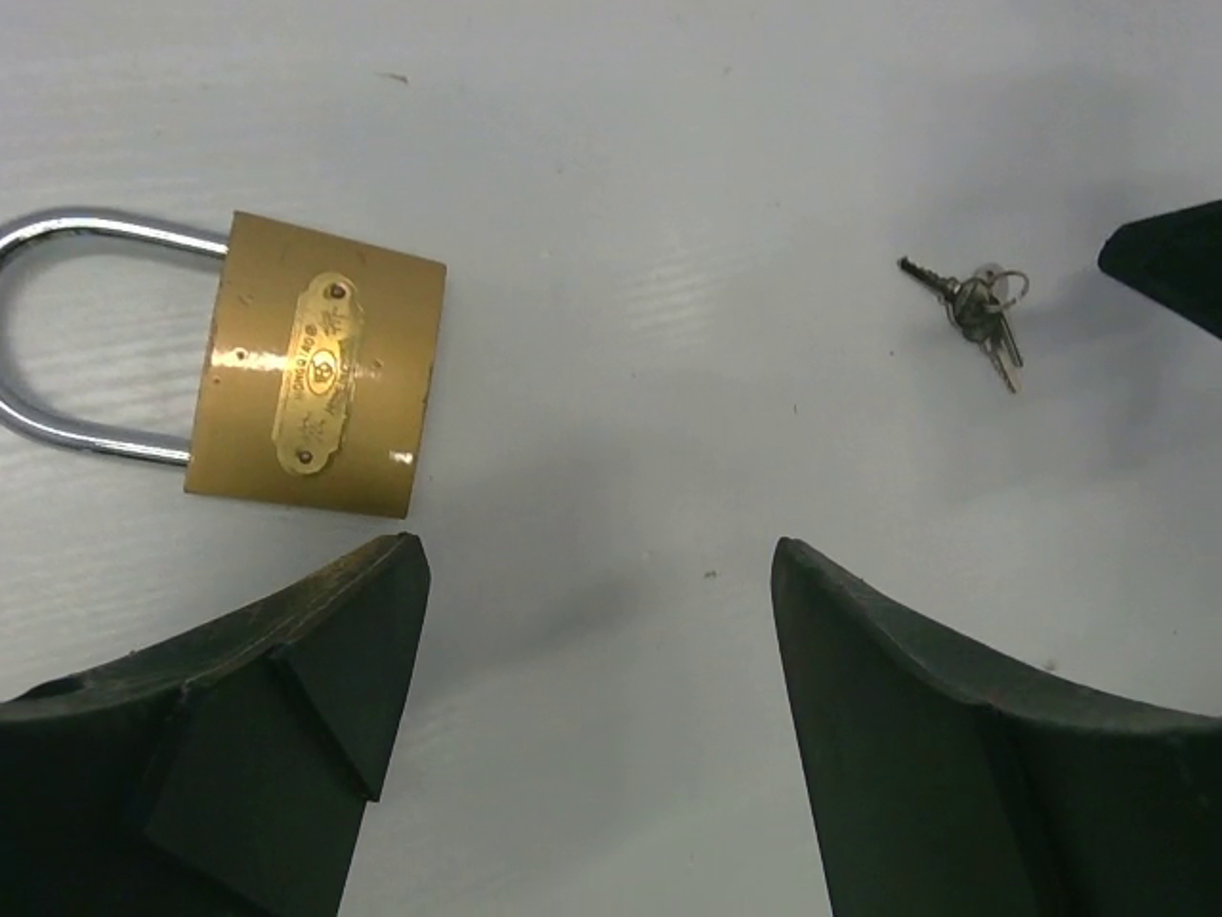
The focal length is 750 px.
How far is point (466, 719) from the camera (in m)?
0.206
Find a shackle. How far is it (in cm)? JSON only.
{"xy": [27, 419], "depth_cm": 16.4}
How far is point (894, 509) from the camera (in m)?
0.270
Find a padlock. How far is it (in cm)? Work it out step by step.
Location: (316, 381)
Edges: (193, 492), (225, 240)
Size in the image = √((225 − 193)² + (492 − 240)²) = 254 px
Actual size ≈ 5.8 cm
Distance from the camera = focal length × actual size / size in the image = 750 × 5.8 / 254 = 17.1 cm
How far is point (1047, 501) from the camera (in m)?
0.304
